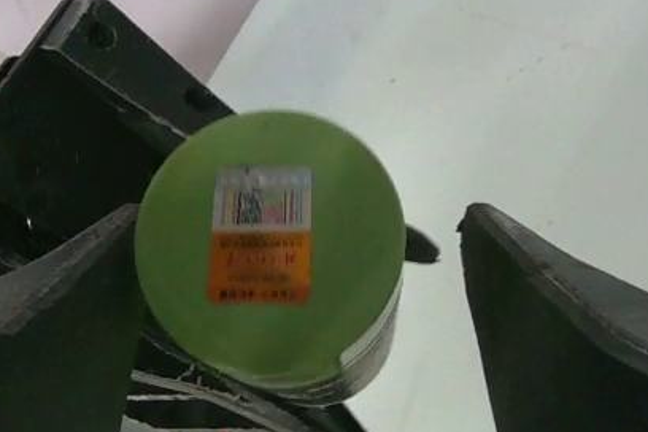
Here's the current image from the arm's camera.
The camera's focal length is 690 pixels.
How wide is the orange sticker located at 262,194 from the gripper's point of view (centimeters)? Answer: Around 1.8 cm across.
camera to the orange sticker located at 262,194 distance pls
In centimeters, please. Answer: I'd estimate 12.4 cm.
